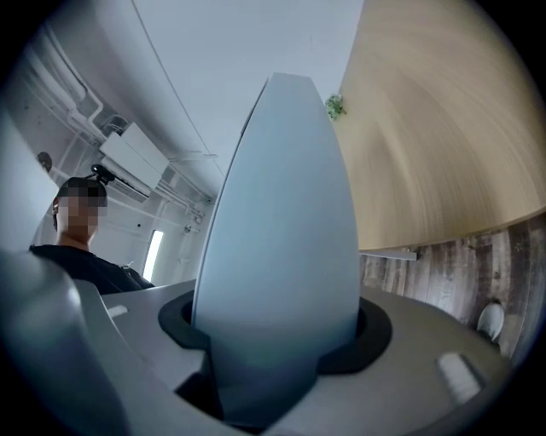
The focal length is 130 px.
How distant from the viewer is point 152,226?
83.84 inches

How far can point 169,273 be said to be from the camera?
264.8cm

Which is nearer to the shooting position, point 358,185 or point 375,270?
point 358,185

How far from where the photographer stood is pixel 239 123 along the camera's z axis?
1144mm

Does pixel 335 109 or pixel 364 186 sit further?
pixel 335 109

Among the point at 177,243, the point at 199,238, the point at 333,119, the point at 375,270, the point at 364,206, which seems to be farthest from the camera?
the point at 199,238

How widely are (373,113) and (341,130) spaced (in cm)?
30.0

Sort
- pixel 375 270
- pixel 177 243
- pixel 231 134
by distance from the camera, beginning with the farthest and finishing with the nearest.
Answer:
pixel 177 243 > pixel 231 134 > pixel 375 270

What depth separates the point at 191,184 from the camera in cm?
275.6

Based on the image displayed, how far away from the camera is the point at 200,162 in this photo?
1999 millimetres

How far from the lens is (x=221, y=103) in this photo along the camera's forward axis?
929 mm

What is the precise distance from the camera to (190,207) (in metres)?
2.99

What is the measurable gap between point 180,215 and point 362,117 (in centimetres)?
356.8

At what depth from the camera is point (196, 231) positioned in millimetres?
3335

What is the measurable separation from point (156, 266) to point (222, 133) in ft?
10.44

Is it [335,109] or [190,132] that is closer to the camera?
[335,109]

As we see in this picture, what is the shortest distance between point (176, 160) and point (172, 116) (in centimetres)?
99.1

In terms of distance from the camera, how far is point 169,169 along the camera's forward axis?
2162 mm

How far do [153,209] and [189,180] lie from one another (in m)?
1.02

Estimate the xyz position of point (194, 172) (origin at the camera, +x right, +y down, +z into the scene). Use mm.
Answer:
(-1616, -930, 2398)

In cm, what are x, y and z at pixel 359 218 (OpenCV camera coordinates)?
(26.6, 0.5, 35.1)

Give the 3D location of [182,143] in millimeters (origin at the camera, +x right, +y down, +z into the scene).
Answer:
(-1391, -1135, 1604)

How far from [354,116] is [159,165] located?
2.49 m
